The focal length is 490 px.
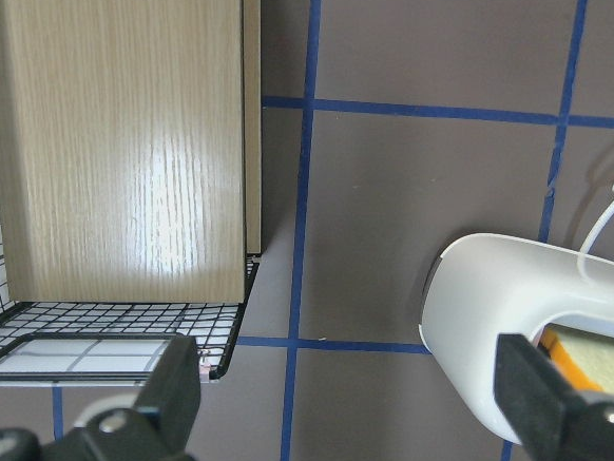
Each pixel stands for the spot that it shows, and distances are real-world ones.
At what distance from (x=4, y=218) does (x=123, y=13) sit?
0.172 m

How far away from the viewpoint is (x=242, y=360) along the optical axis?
494 mm

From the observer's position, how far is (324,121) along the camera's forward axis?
0.463 m

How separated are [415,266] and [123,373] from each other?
11.44 inches

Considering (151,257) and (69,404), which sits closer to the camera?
(151,257)

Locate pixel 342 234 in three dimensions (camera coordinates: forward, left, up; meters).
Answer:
(0.478, -0.035, -0.004)

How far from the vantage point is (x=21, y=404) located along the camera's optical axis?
0.494 m

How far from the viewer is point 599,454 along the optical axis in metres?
0.094

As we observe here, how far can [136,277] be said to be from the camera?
1.198ft

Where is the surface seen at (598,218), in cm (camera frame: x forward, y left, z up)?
(47.9, -28.7, 1.1)

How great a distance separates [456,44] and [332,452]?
42.4 cm

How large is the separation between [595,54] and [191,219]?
1.328 ft

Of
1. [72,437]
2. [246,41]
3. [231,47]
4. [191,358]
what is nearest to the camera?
[72,437]

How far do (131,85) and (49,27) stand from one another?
6.6 centimetres

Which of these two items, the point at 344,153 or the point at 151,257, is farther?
the point at 344,153

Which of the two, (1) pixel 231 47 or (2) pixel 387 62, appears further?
(2) pixel 387 62

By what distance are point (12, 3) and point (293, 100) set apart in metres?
0.231

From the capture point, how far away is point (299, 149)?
1.527 feet

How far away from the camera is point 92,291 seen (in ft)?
1.198

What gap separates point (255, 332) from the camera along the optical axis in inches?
19.26

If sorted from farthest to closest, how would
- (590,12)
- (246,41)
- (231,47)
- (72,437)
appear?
(590,12), (246,41), (231,47), (72,437)

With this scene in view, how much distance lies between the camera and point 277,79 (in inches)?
17.93

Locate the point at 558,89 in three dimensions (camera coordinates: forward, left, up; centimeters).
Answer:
(46.4, -24.0, 13.5)
